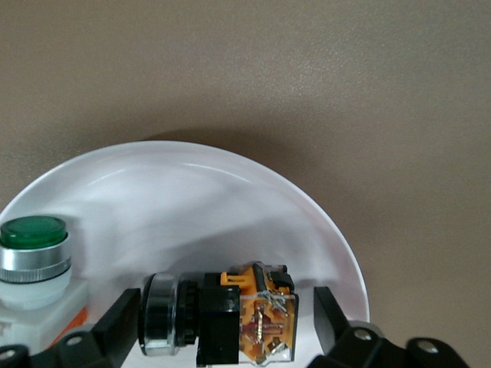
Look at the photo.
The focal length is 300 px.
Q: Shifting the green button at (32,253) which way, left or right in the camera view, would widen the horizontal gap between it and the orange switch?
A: left
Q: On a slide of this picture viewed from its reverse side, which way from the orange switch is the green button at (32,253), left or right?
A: right
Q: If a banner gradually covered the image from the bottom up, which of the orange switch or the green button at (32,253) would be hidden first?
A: the orange switch
